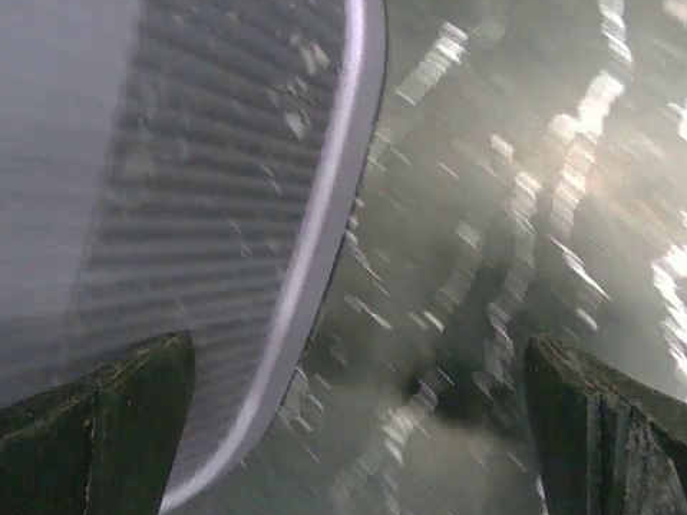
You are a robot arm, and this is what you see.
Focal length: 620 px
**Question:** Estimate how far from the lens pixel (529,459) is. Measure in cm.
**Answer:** 19.3

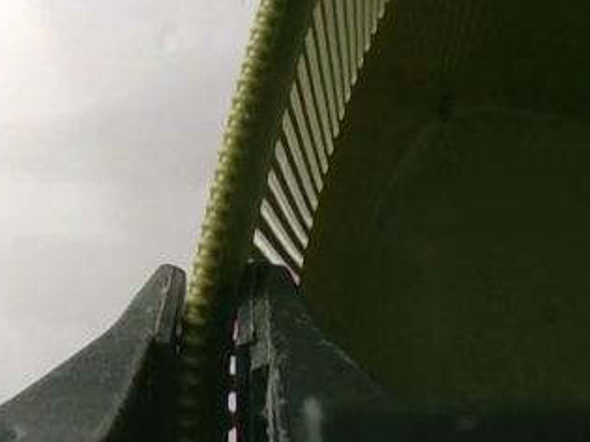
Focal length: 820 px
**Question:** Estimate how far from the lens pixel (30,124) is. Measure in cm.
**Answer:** 69.2

